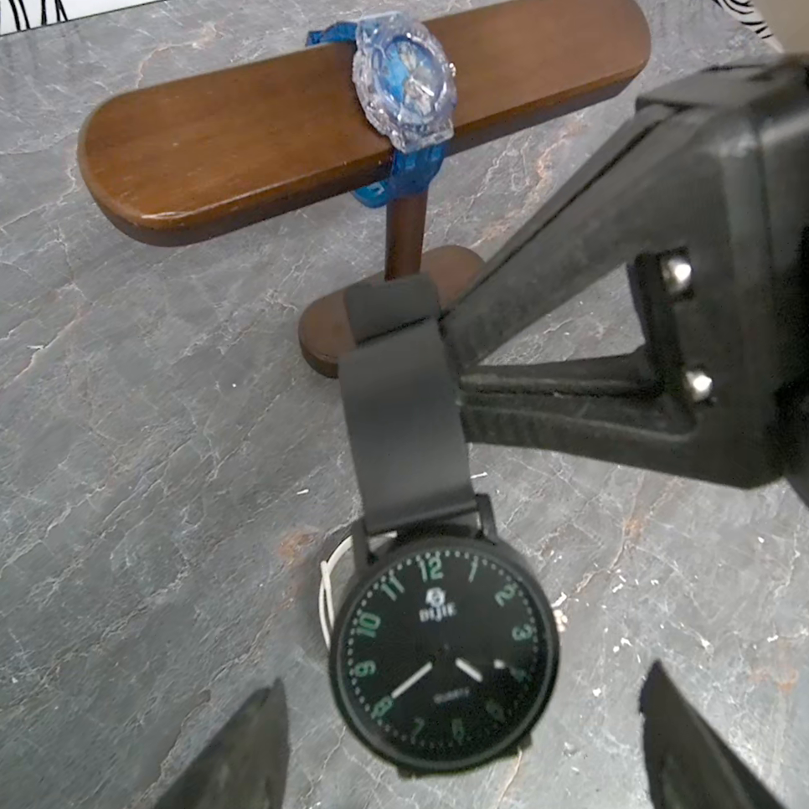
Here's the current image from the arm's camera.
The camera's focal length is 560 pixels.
What is the depth gap between the gripper fingertips and the dark brown wooden T-shaped stand at column 211, row 152, along the approach direction only? Give it in m. Leave out the unit.
0.139
hmm, the dark brown wooden T-shaped stand at column 211, row 152... left of my hand or right?
left
Do the fingers need to come up or go down in the wrist cam's view to aim at the dark brown wooden T-shaped stand at column 211, row 152?
up
